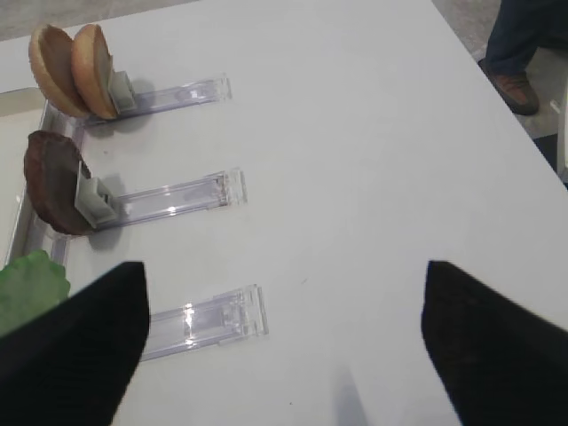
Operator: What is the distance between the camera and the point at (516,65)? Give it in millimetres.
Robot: About 1435 mm.
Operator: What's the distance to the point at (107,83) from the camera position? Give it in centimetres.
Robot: About 45.3 cm.
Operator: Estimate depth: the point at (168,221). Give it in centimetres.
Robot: About 39.8 cm.
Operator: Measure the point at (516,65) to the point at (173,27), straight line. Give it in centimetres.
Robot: About 125.5 cm.
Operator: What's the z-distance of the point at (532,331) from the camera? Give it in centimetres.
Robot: About 8.1 cm.
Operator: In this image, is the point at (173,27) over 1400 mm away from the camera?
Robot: No.
